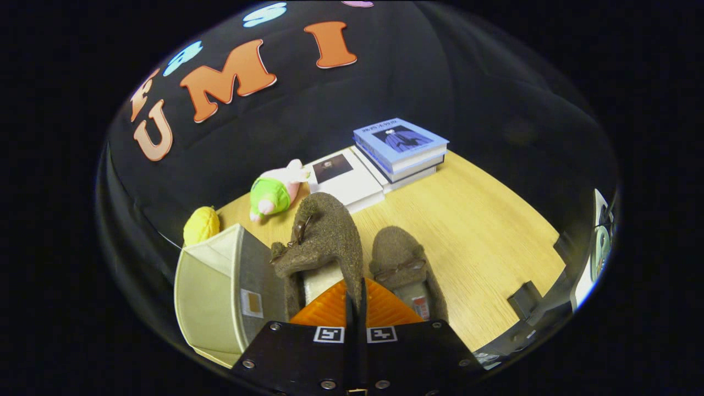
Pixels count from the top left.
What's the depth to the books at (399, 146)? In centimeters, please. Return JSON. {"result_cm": 38.6}
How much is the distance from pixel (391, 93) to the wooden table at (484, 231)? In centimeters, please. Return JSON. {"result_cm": 69.1}
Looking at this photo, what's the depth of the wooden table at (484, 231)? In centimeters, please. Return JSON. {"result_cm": 29.1}
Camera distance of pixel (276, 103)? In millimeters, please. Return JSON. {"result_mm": 509}
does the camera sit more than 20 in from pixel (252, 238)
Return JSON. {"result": false}
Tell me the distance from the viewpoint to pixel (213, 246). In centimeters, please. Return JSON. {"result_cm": 22.0}
